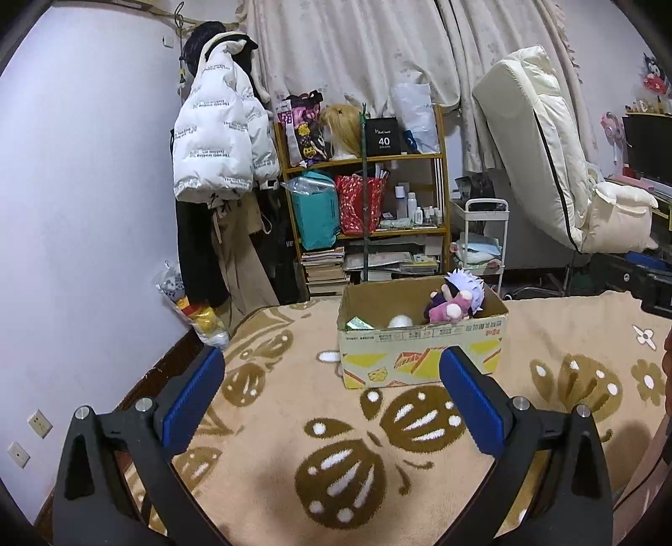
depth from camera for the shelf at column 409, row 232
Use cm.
107.4 centimetres.
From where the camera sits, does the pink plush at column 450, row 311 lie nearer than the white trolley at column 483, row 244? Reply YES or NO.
YES.
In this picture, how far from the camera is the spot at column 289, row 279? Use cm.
126.3 centimetres.
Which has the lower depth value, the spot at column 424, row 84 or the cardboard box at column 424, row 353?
The cardboard box at column 424, row 353.
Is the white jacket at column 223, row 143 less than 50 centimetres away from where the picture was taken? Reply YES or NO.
NO.
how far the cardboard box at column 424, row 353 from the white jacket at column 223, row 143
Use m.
0.814 metres.
